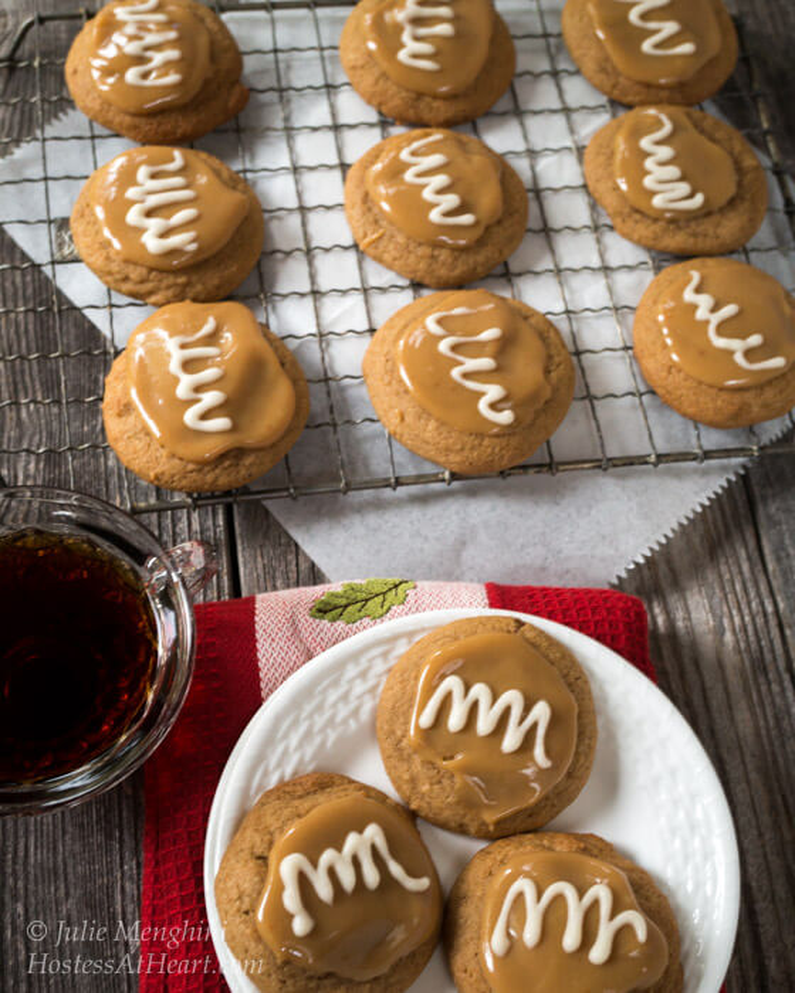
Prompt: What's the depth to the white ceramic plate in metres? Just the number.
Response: 0.461

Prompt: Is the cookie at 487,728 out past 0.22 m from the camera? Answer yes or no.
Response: yes

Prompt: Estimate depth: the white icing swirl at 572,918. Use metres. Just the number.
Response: 0.427

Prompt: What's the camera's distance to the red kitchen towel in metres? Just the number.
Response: 0.473

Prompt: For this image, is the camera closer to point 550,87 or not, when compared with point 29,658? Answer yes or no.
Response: no

